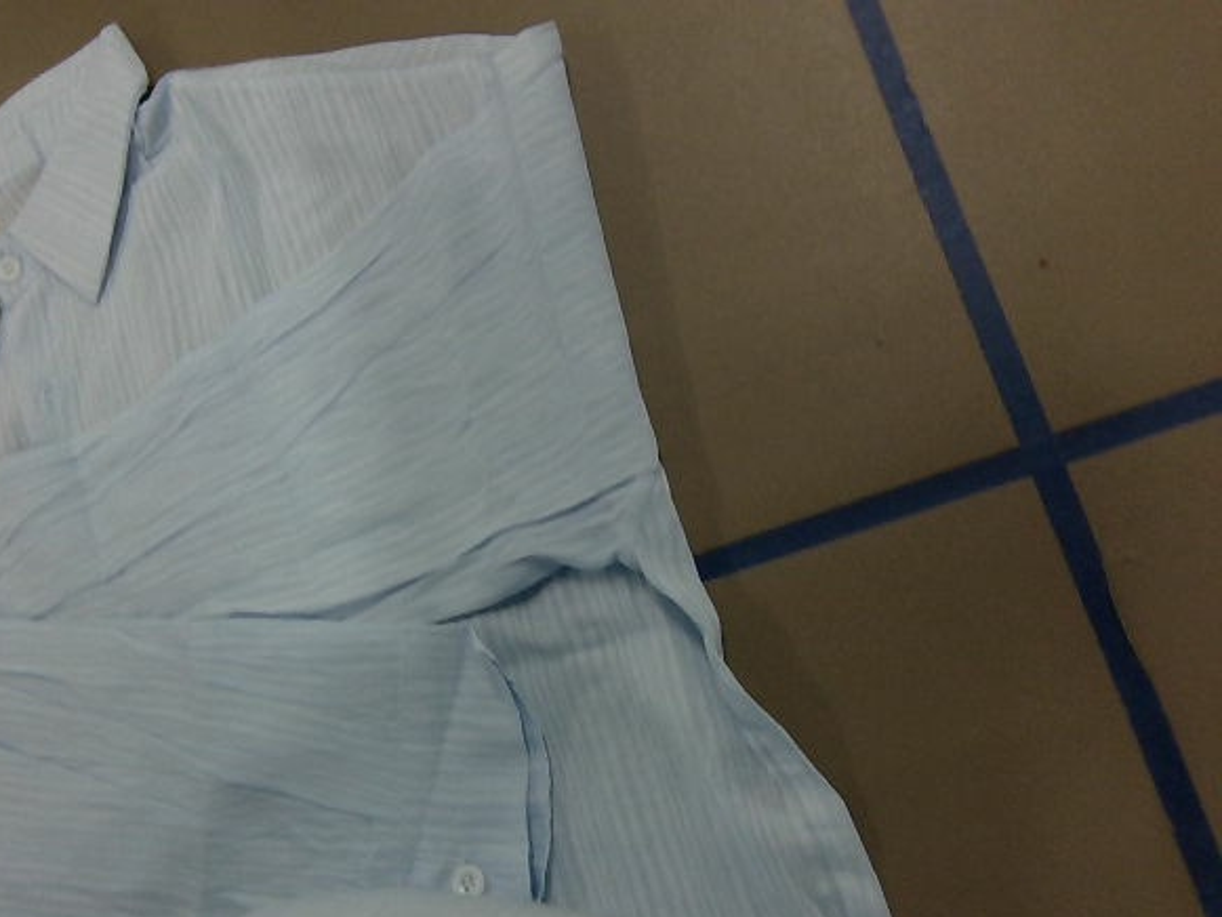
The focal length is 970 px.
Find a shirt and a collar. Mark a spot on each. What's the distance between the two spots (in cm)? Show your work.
Shirt: at (308, 394), depth ≈ 39.3 cm
Collar: at (66, 127), depth ≈ 45.0 cm
Offset in the image plane ≈ 18.2 cm
Depth offset = 45.0 - 39.3 = 5.7 cm
Distance = √(offset in the image plane² + depth offset²) = √(18.2² + 5.7²) = 19.1 cm
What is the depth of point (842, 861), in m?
0.307
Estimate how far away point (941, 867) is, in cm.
30.0
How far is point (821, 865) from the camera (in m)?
0.309
